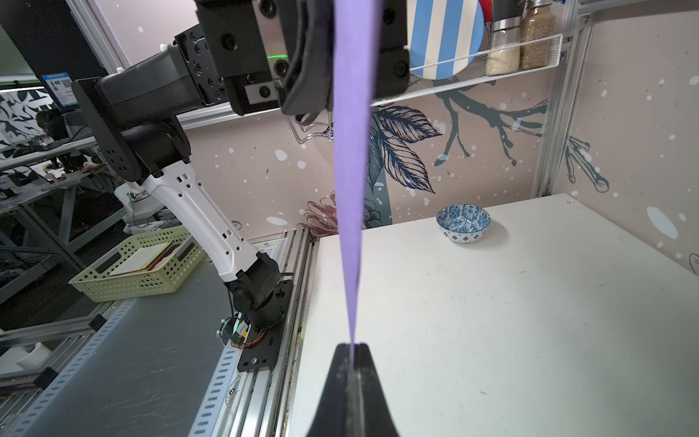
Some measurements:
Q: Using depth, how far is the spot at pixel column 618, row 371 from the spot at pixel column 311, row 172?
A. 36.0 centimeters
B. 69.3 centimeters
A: B.
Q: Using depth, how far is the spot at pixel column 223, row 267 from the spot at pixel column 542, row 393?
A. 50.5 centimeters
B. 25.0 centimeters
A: A.
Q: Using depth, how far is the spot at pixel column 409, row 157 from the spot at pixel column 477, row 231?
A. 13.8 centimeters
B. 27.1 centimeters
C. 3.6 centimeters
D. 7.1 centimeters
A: B.
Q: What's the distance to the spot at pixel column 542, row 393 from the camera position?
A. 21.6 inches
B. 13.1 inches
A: B.
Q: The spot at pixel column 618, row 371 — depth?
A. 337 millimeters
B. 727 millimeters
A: A.
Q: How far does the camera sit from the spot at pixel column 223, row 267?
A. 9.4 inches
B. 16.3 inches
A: B.
